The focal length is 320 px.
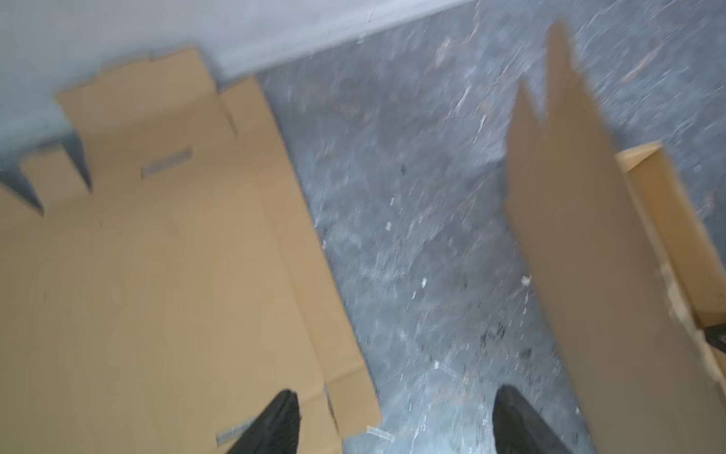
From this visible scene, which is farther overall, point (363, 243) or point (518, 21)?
point (518, 21)

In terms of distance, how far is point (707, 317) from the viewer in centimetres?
29.6

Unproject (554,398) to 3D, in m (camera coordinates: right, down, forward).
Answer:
(0.195, 0.163, 0.311)

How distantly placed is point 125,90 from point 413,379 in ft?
1.381

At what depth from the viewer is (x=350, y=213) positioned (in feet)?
1.183

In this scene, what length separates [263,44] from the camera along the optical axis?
1.345 ft

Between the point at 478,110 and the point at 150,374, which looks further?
the point at 478,110

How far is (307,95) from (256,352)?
271 millimetres

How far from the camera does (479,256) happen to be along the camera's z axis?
0.343m

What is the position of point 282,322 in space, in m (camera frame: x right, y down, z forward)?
(-0.080, 0.091, 0.342)

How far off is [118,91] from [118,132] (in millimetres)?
42

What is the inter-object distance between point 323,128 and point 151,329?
26.5 cm

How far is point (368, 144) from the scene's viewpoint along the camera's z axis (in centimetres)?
37.6

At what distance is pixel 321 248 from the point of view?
1.161ft

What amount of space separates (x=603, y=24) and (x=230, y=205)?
51.3 cm

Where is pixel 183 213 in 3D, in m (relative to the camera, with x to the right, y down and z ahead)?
(-0.190, -0.014, 0.371)

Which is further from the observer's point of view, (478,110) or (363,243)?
(478,110)

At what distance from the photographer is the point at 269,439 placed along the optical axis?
7.8cm

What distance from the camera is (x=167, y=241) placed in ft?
1.200

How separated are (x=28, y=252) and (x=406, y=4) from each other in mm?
499

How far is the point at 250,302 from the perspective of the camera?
348 millimetres
